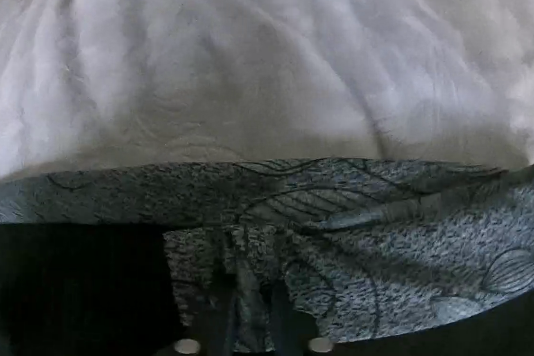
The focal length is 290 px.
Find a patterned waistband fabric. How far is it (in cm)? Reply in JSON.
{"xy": [375, 248], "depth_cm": 11.6}
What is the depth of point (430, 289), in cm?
11.5
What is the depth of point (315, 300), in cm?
11.6
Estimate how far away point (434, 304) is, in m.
0.114
